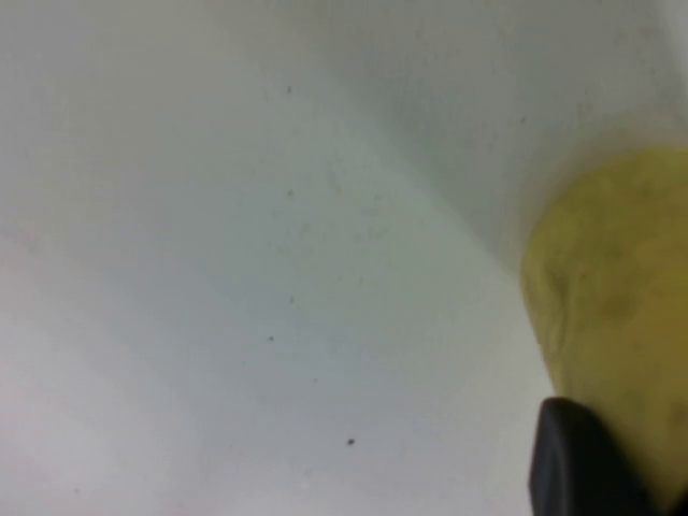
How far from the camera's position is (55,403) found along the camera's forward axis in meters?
0.190

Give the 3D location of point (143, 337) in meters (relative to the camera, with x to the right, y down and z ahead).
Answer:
(-0.055, 0.018, 0.184)

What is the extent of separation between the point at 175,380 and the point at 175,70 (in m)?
0.087

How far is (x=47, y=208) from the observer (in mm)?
170

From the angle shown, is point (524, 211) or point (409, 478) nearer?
point (524, 211)

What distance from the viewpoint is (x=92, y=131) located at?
0.165 m

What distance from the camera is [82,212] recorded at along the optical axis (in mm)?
171

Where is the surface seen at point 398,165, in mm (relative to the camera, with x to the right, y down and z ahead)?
(16, -29, 172)

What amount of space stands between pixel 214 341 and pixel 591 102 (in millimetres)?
121

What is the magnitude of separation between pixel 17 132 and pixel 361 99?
8.7 centimetres

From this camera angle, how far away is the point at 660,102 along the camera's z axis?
170 mm

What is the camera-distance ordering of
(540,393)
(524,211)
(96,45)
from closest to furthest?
(96,45)
(524,211)
(540,393)

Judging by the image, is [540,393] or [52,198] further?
[540,393]

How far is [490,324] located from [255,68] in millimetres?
97

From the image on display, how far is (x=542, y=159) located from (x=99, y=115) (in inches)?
4.54

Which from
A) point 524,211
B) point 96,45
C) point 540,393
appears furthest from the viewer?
point 540,393

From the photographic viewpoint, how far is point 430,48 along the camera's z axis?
0.162 meters

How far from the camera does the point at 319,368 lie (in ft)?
0.627

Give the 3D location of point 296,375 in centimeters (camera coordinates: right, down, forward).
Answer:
(-1.3, 3.0, 19.1)

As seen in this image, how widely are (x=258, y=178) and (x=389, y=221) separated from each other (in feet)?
0.123

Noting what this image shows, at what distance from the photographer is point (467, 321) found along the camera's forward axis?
0.189 metres

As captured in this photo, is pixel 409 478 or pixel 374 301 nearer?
pixel 374 301

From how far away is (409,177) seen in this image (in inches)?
6.83
